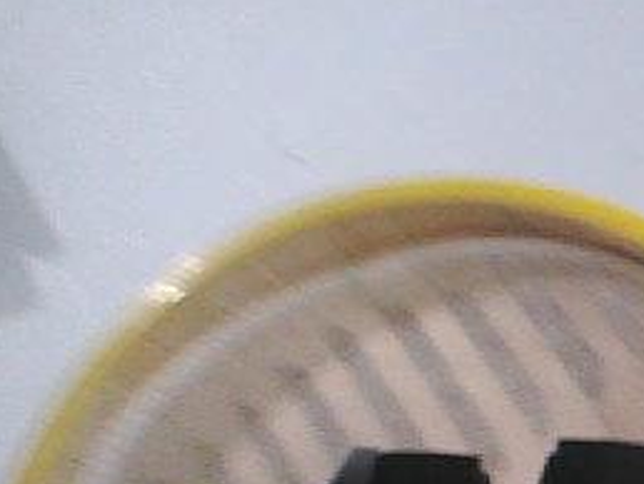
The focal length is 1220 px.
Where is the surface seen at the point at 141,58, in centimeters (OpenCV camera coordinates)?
(-7.1, -7.3, 50.6)

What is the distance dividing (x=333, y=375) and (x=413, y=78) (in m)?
0.175

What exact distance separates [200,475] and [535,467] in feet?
0.273

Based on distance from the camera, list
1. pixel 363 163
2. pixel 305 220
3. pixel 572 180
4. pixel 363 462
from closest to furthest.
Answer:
pixel 363 462 → pixel 305 220 → pixel 572 180 → pixel 363 163

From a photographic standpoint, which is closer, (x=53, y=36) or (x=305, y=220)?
(x=305, y=220)

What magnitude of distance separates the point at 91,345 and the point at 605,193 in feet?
0.640

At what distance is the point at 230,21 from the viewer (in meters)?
0.498

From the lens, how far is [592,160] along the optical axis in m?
0.419

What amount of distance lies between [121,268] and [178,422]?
176 millimetres

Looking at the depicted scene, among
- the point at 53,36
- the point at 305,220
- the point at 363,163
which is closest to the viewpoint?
the point at 305,220

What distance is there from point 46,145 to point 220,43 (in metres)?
0.080

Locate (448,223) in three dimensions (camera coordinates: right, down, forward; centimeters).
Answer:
(3.0, -0.5, 29.6)

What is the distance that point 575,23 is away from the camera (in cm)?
44.1

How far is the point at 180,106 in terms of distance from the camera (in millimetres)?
491

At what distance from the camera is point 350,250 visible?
30.3 centimetres

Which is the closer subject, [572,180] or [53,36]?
[572,180]

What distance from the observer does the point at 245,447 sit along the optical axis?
316 mm

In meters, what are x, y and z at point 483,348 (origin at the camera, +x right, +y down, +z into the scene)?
(0.040, 0.026, 0.302)

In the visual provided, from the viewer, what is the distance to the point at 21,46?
0.530 meters

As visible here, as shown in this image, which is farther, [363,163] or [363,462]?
[363,163]

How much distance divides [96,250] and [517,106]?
16.8 centimetres

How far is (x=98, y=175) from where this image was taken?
49.2cm

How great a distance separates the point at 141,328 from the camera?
0.956 feet
